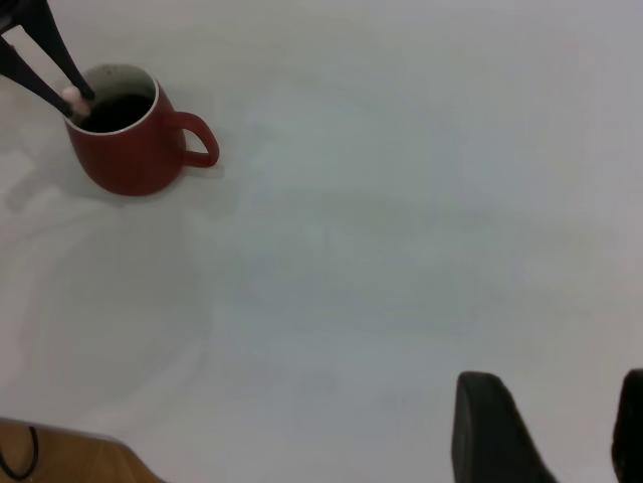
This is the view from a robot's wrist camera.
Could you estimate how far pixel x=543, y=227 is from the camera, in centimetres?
56.1 cm or so.

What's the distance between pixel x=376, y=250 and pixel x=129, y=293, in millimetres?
~220 mm

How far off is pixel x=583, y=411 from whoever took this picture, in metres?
Its depth is about 0.480 m.

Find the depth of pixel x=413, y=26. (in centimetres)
Roughly 68.8 cm from the viewpoint.

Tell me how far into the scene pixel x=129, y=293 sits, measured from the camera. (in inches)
Roughly 20.9 in.

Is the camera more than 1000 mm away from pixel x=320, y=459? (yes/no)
no

